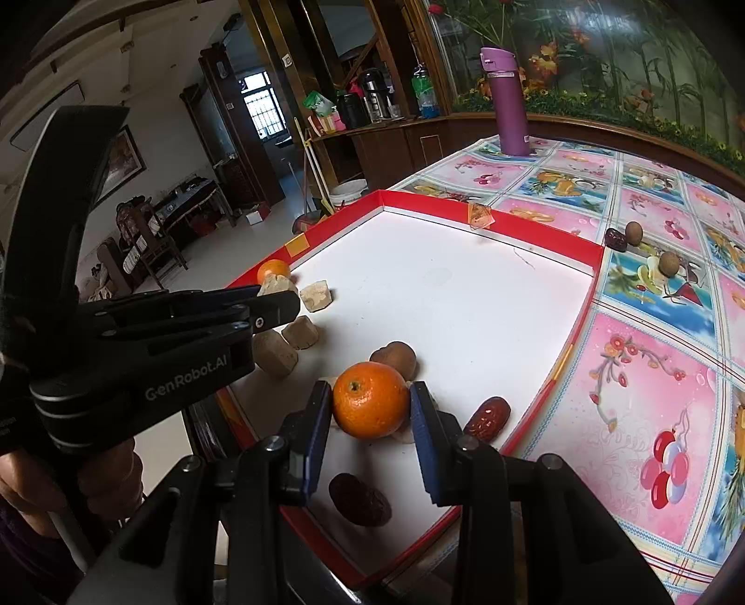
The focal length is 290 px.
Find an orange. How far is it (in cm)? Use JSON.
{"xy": [371, 393], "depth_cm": 10.6}
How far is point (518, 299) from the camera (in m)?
0.184
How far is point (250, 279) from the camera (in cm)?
26.6
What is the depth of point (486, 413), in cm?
12.1
